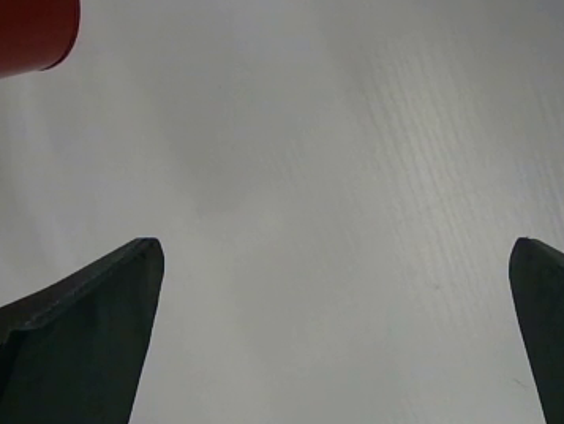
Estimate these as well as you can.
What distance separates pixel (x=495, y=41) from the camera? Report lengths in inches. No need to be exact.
9
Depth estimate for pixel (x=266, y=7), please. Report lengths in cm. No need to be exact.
26
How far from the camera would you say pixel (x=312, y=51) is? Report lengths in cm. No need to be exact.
26
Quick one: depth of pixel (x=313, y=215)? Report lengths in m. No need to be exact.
0.29
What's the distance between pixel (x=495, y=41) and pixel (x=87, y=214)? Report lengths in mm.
257
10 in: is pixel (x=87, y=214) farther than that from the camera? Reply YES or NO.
YES
